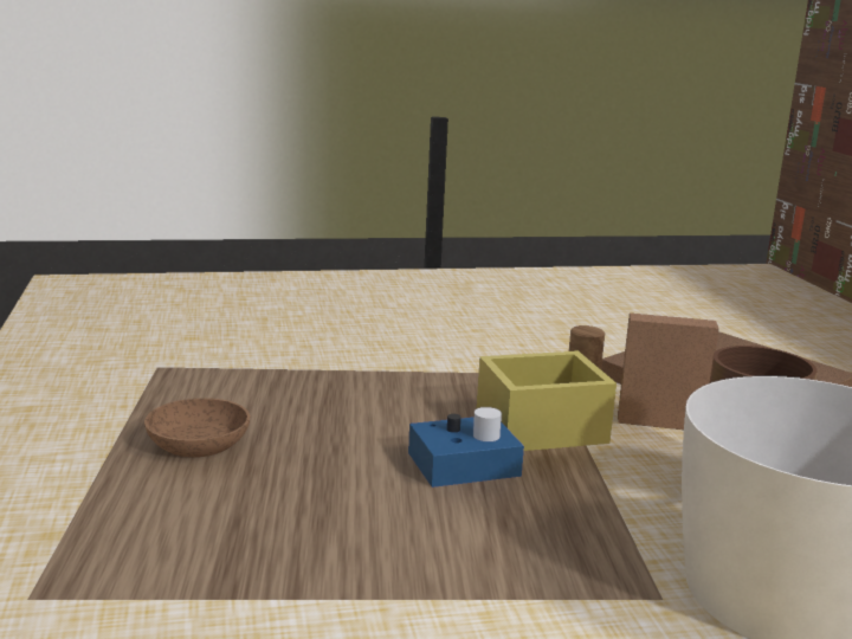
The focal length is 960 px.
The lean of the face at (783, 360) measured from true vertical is 1°.
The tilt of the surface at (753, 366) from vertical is 0°.
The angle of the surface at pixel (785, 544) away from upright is 6°.
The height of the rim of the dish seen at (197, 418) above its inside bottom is 1.9 centimetres.
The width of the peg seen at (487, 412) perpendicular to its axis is 2.2 centimetres.
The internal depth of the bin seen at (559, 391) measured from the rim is 5.0 centimetres.
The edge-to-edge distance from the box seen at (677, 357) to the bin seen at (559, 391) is 2.7 centimetres.
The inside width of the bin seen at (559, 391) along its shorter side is 6.7 centimetres.
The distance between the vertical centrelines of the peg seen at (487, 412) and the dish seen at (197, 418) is 24.3 centimetres.
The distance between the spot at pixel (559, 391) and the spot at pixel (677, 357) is 12.4 centimetres.
